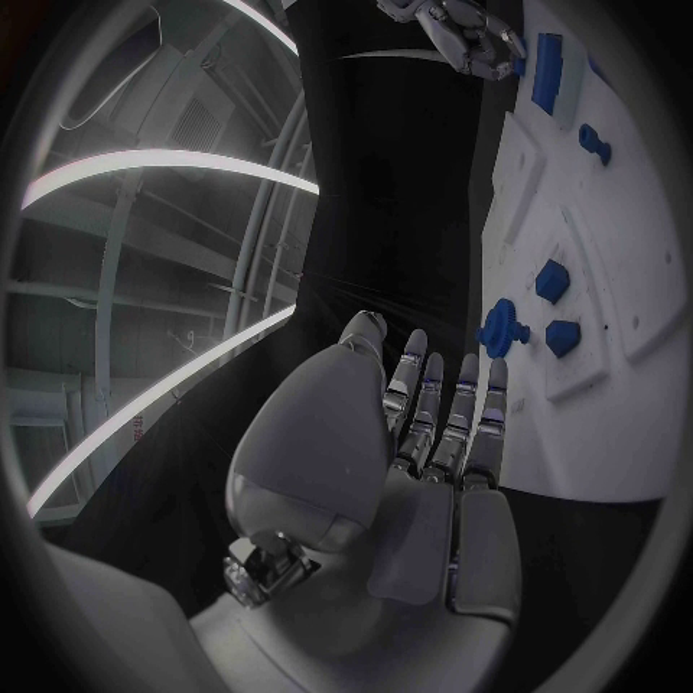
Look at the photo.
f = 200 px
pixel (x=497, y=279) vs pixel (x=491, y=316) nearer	pixel (x=491, y=316)
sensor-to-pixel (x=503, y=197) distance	18.5 centimetres
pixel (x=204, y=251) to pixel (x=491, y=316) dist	268.8 centimetres
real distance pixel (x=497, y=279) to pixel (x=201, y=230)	277.4 centimetres
